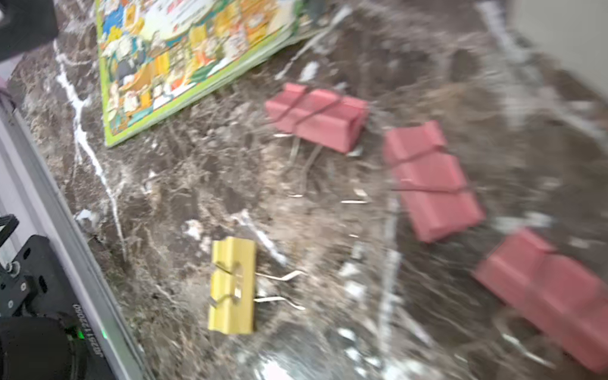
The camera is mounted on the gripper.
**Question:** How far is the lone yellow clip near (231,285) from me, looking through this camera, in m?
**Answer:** Approximately 0.222m.

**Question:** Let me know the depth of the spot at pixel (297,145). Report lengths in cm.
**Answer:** 24.8cm from the camera.

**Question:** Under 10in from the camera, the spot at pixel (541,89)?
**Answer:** Yep

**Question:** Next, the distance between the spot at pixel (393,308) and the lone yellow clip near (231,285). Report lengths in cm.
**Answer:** Straight line: 8.5cm.

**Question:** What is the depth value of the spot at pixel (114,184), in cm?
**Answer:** 29.0cm from the camera.

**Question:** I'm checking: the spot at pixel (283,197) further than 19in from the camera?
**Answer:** Nope

